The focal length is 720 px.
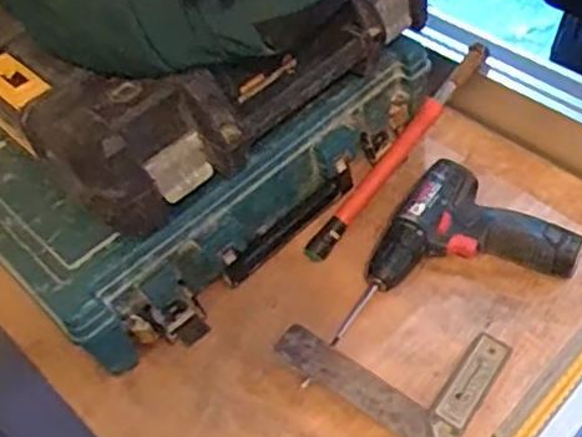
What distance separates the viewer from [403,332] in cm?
69.0

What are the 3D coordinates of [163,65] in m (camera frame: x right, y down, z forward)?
(-0.102, -0.126, 0.608)

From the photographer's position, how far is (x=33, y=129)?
63.9 cm

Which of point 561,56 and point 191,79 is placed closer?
point 191,79

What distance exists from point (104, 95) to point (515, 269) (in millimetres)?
420

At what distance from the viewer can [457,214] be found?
2.347 feet

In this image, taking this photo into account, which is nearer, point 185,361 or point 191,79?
point 191,79

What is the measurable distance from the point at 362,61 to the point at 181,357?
13.40 inches

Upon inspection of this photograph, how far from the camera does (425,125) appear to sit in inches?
30.74

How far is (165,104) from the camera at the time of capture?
2.043 feet

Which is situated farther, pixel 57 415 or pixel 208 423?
pixel 57 415

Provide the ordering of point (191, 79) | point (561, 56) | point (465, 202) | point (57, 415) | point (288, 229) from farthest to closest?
point (57, 415) > point (561, 56) > point (288, 229) > point (465, 202) > point (191, 79)

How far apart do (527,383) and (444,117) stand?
0.352m

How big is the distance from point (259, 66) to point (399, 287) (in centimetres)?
25.4

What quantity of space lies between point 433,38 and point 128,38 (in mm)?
355

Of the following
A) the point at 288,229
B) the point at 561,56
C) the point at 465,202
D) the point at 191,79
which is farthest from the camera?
the point at 561,56

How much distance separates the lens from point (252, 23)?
0.581 m

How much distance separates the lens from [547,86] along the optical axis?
789mm

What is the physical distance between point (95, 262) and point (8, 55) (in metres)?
0.206

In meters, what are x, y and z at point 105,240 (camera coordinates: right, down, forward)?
(-0.167, 0.019, 0.693)

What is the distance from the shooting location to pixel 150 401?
71.0 centimetres

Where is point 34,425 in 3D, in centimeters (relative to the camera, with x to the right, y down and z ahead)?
(-40.1, 32.7, 123.0)

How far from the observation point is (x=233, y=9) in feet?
1.892
